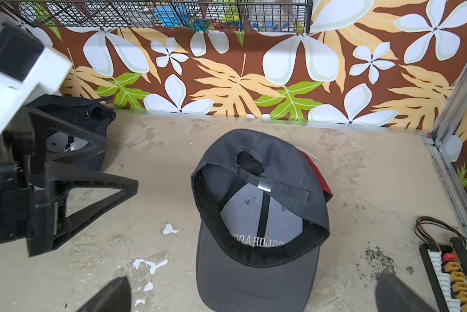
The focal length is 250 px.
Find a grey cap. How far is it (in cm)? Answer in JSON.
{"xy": [257, 239], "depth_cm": 40.4}
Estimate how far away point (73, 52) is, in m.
0.707
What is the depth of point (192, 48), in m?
0.643
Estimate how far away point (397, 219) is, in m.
0.483
